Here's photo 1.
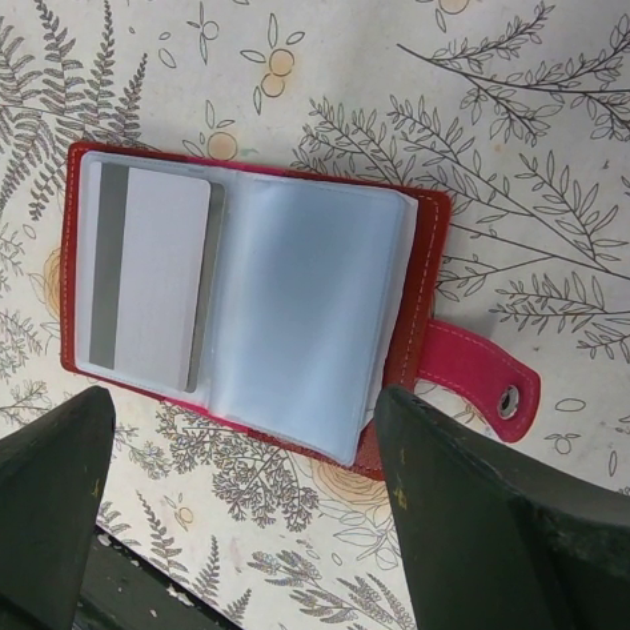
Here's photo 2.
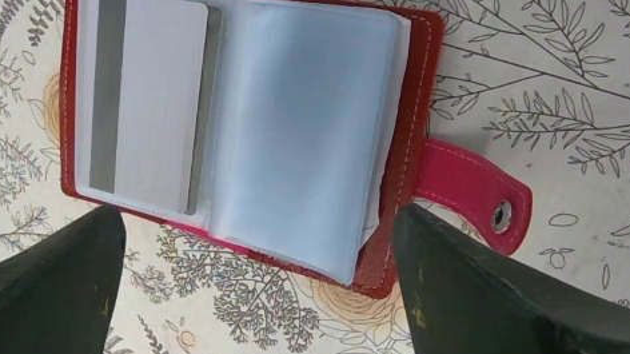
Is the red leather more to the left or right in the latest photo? Right
